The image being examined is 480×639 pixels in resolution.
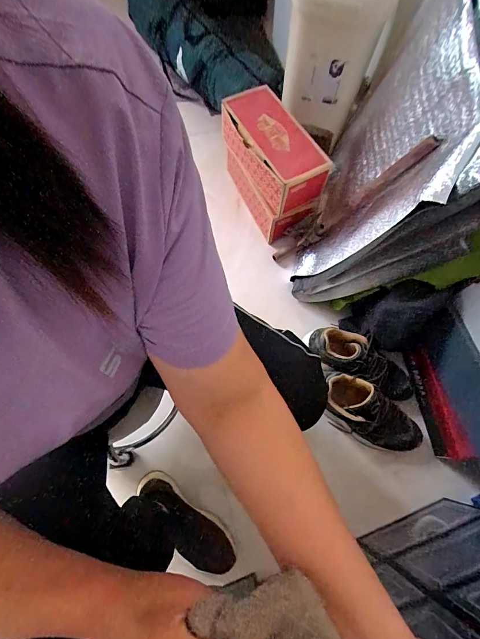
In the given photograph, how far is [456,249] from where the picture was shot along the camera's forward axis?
603mm

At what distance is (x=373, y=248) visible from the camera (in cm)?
64.6

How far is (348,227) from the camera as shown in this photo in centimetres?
81.6

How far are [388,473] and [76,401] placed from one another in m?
0.746

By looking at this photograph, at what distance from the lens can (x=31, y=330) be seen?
0.182m

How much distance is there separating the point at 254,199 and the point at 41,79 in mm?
829

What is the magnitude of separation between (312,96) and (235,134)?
0.307 metres

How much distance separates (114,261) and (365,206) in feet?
2.451

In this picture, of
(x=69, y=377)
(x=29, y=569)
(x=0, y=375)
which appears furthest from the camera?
(x=29, y=569)

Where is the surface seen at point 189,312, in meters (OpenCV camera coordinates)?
(-0.033, -0.005, 0.212)

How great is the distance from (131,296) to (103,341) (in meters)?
0.043

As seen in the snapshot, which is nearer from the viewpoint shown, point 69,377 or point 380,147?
point 69,377

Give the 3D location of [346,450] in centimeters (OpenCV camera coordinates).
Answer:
(25.1, 30.8, 76.0)

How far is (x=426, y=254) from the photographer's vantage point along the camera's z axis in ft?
2.043

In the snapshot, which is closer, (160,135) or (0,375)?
(160,135)

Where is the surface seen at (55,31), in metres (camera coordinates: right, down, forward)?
(-0.072, -0.112, 0.125)

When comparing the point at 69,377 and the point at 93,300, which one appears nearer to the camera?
the point at 93,300

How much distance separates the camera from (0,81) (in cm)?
12.3

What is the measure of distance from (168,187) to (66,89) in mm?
56

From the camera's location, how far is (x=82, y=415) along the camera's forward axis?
256mm

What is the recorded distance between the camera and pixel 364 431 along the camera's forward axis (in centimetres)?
70.0

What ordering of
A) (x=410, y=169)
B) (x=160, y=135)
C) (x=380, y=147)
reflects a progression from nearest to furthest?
(x=160, y=135) < (x=410, y=169) < (x=380, y=147)

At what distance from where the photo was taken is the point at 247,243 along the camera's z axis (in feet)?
3.297
